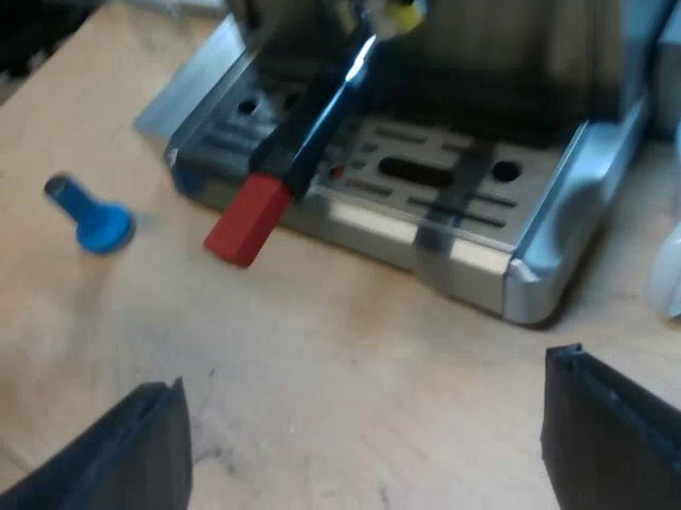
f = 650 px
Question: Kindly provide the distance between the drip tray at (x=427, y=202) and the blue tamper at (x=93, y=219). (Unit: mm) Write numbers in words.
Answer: Two hundred ninety millimetres

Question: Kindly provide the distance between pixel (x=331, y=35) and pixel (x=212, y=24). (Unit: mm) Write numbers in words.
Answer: Two hundred seventy-five millimetres

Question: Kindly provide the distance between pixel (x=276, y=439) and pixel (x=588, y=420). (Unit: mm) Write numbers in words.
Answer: Three hundred forty-two millimetres

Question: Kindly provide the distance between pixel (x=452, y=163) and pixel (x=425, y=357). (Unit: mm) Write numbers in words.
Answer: One hundred twenty-seven millimetres

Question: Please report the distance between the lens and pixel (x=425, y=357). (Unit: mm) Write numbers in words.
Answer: Four hundred fourteen millimetres

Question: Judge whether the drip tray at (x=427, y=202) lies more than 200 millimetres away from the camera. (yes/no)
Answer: Yes

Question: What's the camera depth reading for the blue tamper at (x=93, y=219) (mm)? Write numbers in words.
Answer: Five hundred thirty-eight millimetres

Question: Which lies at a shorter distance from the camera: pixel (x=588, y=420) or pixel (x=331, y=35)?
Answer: Pixel (x=588, y=420)

